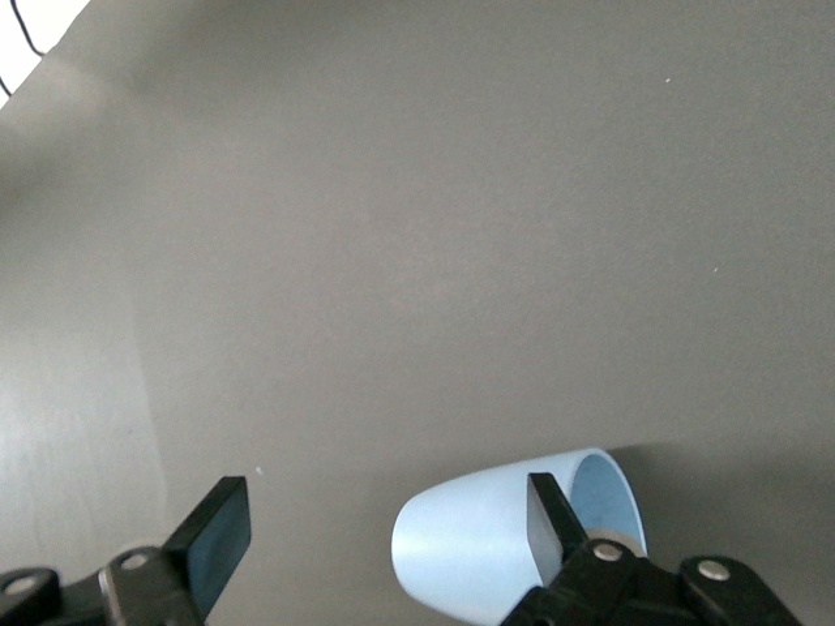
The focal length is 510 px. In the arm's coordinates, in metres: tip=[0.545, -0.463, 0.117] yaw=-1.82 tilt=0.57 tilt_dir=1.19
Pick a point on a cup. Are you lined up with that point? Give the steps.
Cup: at (491, 540)
Spot straight below the gripper: (528, 429)
Offset right in the picture ≈ 0.021 m, ignoring height (the point only appears left of the landing spot because of the viewpoint)
Offset up in the picture ≈ -0.017 m
Picture right, in the arm's axes = (cos(yaw), sin(yaw)) = (cos(-1.82), sin(-1.82)) = (-0.247, -0.969)
Picture up, in the arm's axes = (-sin(yaw), cos(yaw)) = (0.969, -0.247)
Move = offset right * picture right + offset up * picture up = 0.021 * (-0.247, -0.969) + (-0.017) * (0.969, -0.247) = (-0.022, -0.016) m
New position = tip + move = (0.545, -0.463) + (-0.022, -0.016) = (0.523, -0.479) m
Length of the move = sqrt((-0.022)^2 + (-0.016)^2) = 0.027 m
Lined up (within 0.02 m)? 0.027 >= 0.02, so no
